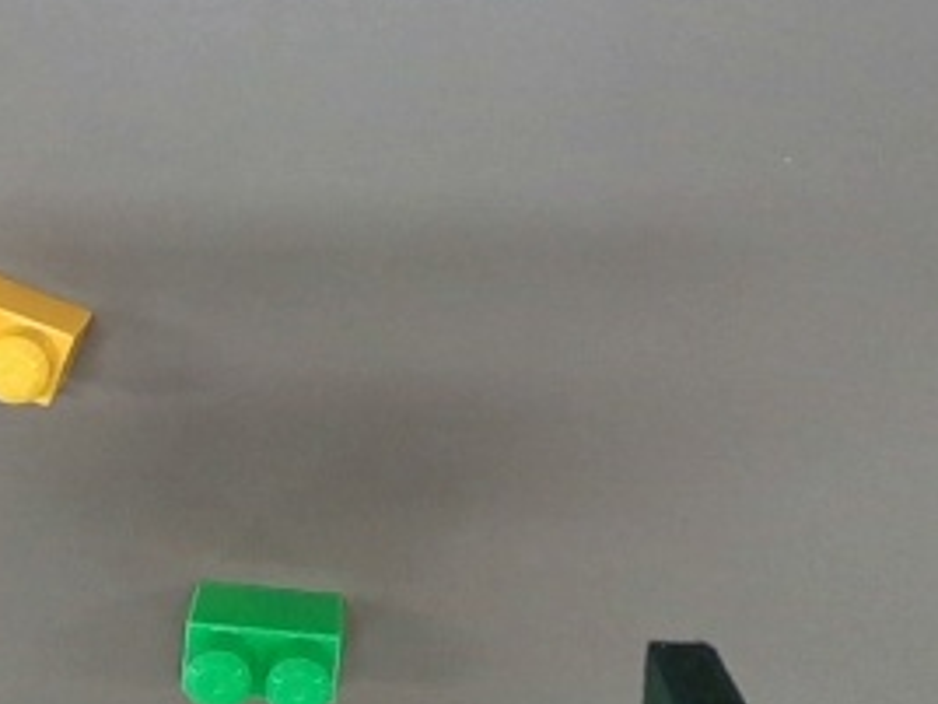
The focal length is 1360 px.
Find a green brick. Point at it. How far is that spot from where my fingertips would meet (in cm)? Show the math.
Where the fingertips would meet: pixel (251, 672), depth: about 16.4 cm
Green brick: pixel (260, 642), depth: about 54.0 cm
Ahead = object depth - fingertip depth = 54.0 - 16.4 = 37.6 cm
Right of the fingertips: about -2.0 cm
Down from the fingertips: about 13.1 cm
Total distance = sqrt(ahead^2 + right^2 + down^2) = sqrt(37.6^2 + (-2.0)^2 + 13.1^2) = 39.9 cm
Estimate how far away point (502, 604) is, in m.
0.580
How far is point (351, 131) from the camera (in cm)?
54.8
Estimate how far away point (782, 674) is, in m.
0.586
